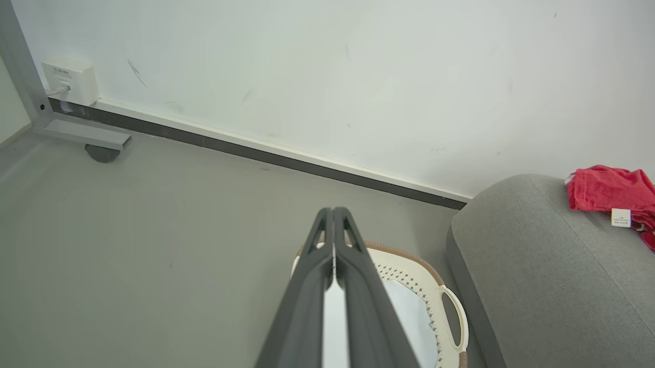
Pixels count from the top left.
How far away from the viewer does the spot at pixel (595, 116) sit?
approximately 68.4 cm
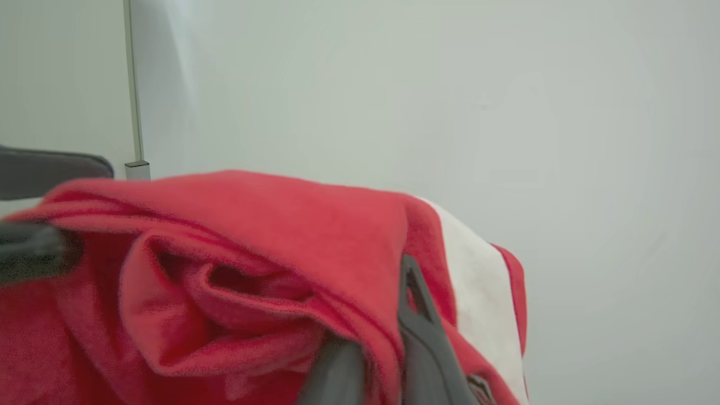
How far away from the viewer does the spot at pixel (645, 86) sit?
approximately 38.7 cm
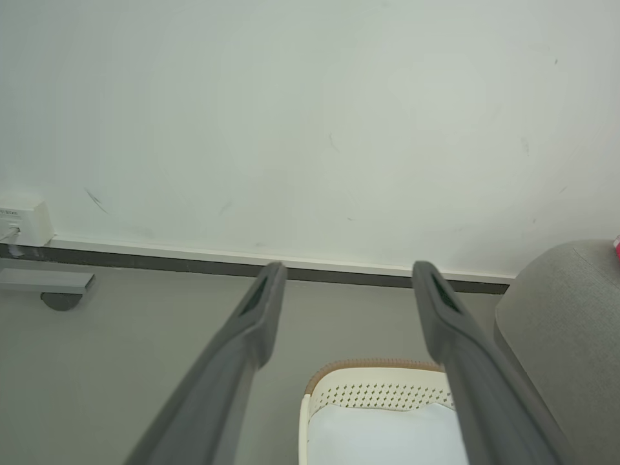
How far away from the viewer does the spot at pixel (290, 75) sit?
approximately 59.0 cm
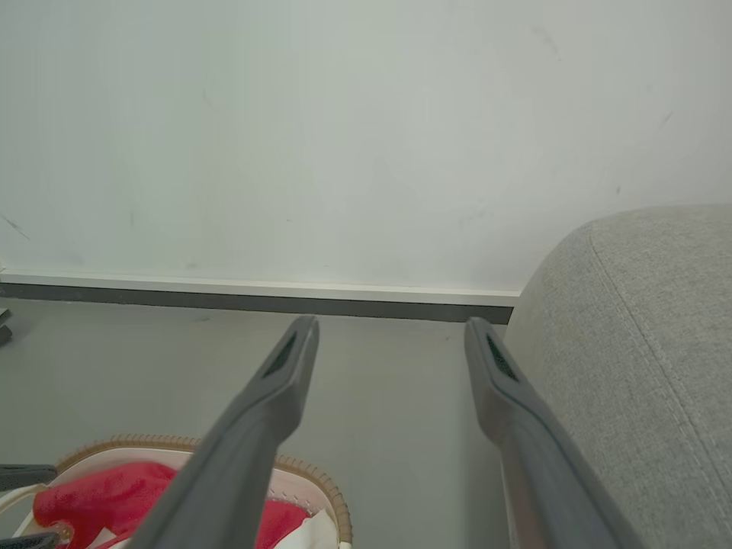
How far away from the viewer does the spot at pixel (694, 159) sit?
approximately 44.8 cm
